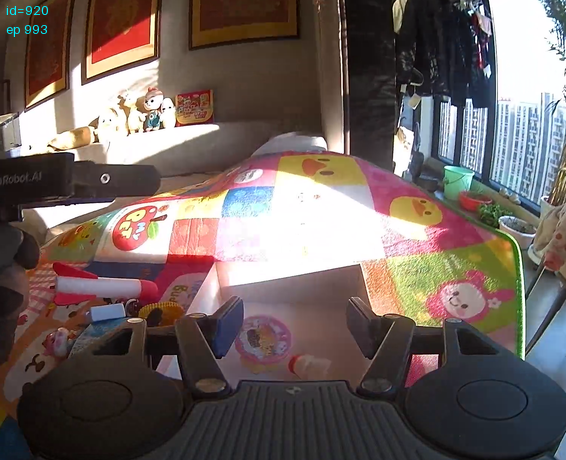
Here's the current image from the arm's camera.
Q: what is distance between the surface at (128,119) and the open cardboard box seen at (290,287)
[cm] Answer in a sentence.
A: The direct distance between the surface at (128,119) and the open cardboard box seen at (290,287) works out to 182.6 centimetres.
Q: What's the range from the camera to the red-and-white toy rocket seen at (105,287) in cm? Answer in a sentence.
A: Seen from the camera, the red-and-white toy rocket seen at (105,287) lies at a depth of 33.4 centimetres.
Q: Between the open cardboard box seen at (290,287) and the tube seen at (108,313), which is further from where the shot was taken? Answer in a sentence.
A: Of the tube seen at (108,313) and the open cardboard box seen at (290,287), the one sitting further away is the open cardboard box.
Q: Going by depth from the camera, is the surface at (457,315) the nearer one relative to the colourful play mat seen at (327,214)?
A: Yes
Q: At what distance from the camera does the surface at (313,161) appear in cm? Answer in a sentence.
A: The camera depth at the surface at (313,161) is 70.0 centimetres.
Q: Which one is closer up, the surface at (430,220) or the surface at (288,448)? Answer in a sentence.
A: In the depth comparison of the surface at (430,220) and the surface at (288,448), the closer one is the surface at (288,448).
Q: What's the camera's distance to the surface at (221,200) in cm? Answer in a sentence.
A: The surface at (221,200) sits 57.2 centimetres from the camera.
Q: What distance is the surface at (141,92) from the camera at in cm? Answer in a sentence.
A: The camera's distance to the surface at (141,92) comes out to 158.6 centimetres.
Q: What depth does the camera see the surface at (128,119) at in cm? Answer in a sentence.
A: From the viewpoint of this photo, the surface at (128,119) is 161.0 centimetres away.
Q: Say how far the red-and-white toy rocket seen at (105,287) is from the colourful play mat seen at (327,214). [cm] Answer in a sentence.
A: From the red-and-white toy rocket seen at (105,287) to the colourful play mat seen at (327,214) it is 40.3 centimetres.
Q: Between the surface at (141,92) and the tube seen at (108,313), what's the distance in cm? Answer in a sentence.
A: The actual distance between the surface at (141,92) and the tube seen at (108,313) is close to 182.0 centimetres.
